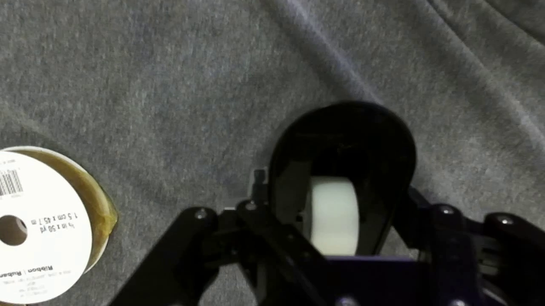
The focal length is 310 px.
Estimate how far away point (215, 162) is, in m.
0.216
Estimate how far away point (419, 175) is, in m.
0.215
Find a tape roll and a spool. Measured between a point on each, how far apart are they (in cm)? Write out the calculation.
Tape roll: at (332, 194), depth ≈ 15.2 cm
Spool: at (42, 165), depth ≈ 19.0 cm
Difference across the image ≈ 16.9 cm
Depth difference = 19.0 - 15.2 = 3.8 cm
Distance = sqrt(difference across the image^2 + depth difference^2) = sqrt(16.9^2 + 3.8^2) = 17.3 cm
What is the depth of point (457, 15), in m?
0.186
